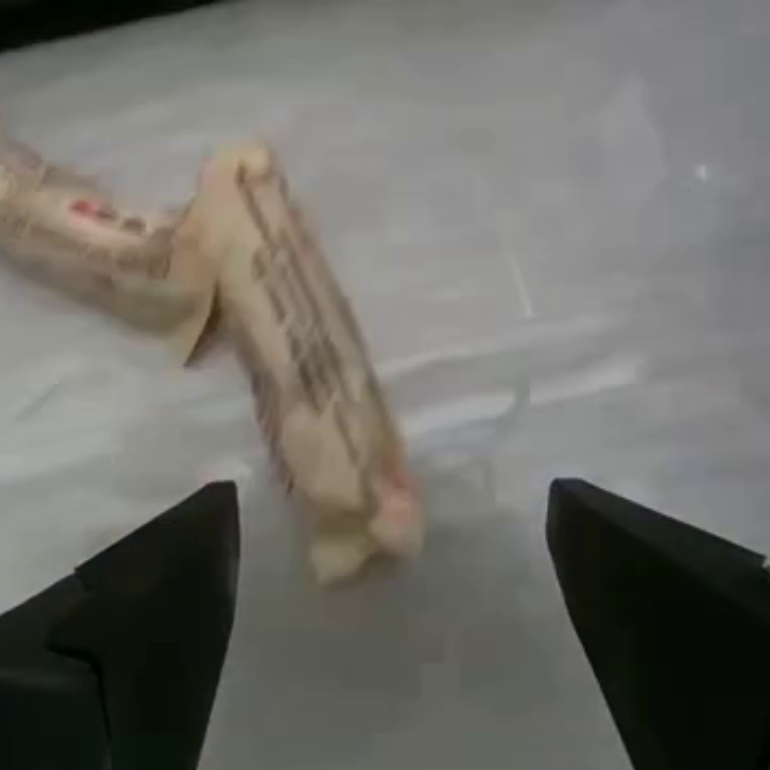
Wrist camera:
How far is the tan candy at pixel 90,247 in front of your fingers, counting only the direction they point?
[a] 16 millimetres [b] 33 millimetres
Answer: [b] 33 millimetres
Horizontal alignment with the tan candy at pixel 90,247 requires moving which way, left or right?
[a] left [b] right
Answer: [a] left
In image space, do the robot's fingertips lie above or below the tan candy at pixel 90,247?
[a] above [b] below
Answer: [b] below
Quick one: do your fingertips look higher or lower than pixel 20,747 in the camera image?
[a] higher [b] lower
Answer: [a] higher
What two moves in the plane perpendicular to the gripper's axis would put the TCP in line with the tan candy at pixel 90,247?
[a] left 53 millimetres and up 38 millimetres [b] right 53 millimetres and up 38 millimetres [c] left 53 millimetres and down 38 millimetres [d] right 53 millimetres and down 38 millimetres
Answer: [a] left 53 millimetres and up 38 millimetres
